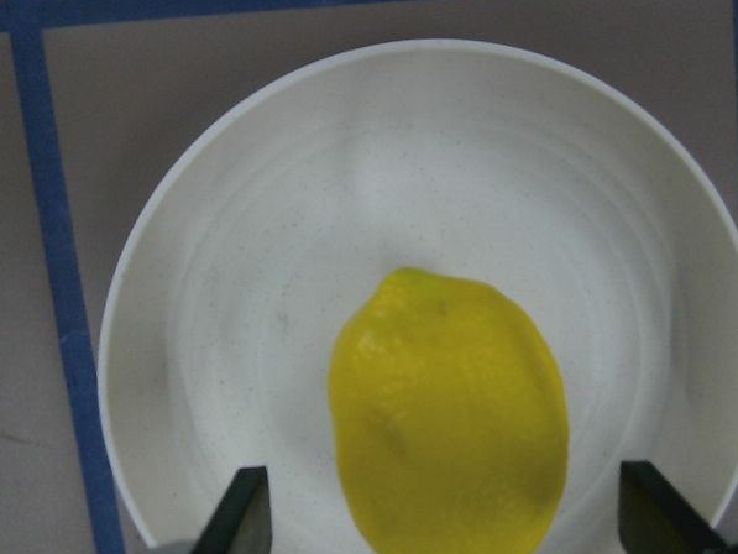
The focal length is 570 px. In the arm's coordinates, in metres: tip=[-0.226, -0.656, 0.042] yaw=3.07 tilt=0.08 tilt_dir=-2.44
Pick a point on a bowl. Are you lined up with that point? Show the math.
Bowl: at (467, 158)
Going straight down, the gripper lands at: (441, 480)
Error right in the image: about 0.013 m
Error up in the image: about 0.093 m
Image right, in the arm's axes = (cos(yaw), sin(yaw)) = (cos(3.07), sin(3.07)) = (-0.997, 0.072)
Image up, in the arm's axes = (-sin(yaw), cos(yaw)) = (-0.072, -0.997)
Move = error right * image right + error up * image up = 0.013 * (-0.997, 0.072) + 0.093 * (-0.072, -0.997) = (-0.020, -0.092) m
New position = tip + move = (-0.226, -0.656) + (-0.020, -0.092) = (-0.246, -0.748) m
Distance to move = sqrt((-0.020)^2 + (-0.092)^2) = 0.094 m
Lined up (within 0.02 m)? 0.094 >= 0.02, so no
